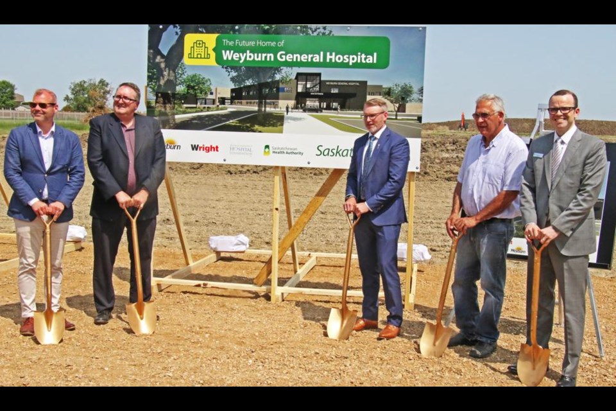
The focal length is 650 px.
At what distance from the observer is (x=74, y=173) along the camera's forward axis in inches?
231

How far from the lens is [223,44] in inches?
282

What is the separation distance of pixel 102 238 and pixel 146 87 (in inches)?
81.7

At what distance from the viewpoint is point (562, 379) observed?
4.93 metres

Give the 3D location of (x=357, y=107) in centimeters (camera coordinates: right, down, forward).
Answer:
(53, -104, 690)

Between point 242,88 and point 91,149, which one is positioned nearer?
point 91,149

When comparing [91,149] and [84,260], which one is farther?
[84,260]

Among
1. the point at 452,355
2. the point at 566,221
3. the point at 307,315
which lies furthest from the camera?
the point at 307,315

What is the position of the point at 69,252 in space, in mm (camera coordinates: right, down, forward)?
(-3535, 699, 9602)

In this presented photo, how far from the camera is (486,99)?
17.5 feet

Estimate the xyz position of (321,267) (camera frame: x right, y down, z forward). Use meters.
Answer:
(0.20, 0.89, 9.35)

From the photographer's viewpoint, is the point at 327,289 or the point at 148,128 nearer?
the point at 148,128

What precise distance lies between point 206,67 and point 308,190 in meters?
11.3

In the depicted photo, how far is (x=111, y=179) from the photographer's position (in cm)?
596

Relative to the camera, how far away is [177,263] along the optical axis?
9.20 m

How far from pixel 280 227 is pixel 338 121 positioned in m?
5.98

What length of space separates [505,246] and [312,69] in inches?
112

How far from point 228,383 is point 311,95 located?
3.38 metres

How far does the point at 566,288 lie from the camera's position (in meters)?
4.83

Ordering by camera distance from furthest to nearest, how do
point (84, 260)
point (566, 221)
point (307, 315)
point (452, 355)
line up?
point (84, 260) → point (307, 315) → point (452, 355) → point (566, 221)

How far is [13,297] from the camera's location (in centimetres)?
713

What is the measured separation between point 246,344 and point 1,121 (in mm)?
33406

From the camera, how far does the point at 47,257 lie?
561 centimetres
